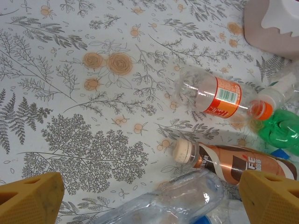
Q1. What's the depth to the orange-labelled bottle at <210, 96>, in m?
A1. 0.256m

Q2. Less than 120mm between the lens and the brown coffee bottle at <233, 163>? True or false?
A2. False

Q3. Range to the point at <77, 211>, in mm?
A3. 224mm

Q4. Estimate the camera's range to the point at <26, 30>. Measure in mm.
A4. 265mm

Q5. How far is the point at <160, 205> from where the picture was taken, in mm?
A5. 224mm

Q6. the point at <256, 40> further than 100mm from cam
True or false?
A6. True

